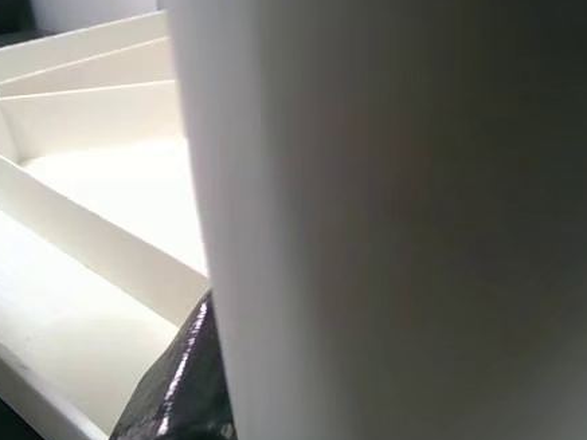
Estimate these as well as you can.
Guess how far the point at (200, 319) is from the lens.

0.072 m, roughly.

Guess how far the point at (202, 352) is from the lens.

0.067 m, roughly.

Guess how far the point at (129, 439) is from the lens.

0.062 m, roughly.

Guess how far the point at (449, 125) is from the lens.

0.043 m, roughly.

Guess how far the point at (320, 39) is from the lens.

0.044 m, roughly.

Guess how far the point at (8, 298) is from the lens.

0.191 m, roughly.

